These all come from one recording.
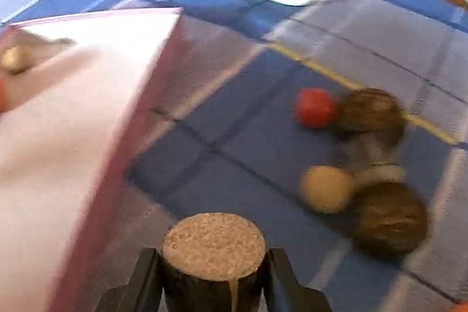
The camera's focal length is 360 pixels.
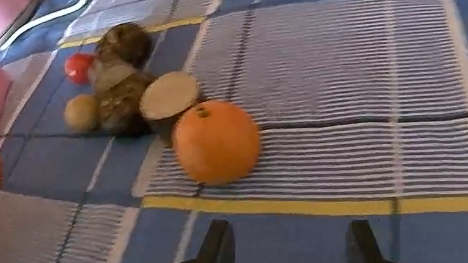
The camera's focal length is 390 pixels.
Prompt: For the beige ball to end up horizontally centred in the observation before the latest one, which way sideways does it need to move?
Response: left

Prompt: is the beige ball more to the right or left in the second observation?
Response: left

